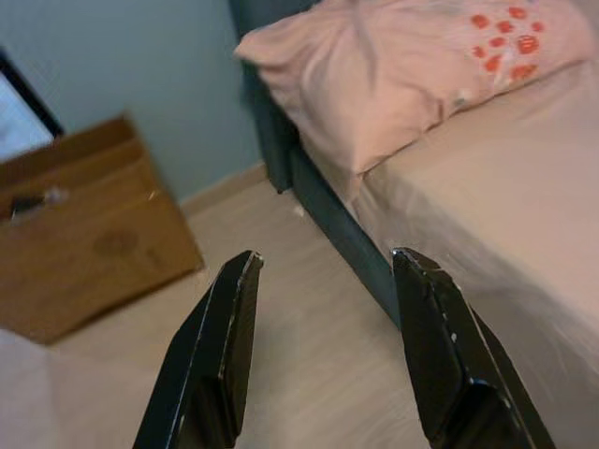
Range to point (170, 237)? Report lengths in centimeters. 82.0 cm
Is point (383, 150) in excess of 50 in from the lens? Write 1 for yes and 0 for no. 0
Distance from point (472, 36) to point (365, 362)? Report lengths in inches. 25.7 in
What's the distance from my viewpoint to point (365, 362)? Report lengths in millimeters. 832 mm
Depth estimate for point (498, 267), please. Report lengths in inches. 19.3 in
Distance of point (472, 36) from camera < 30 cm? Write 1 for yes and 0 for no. 0
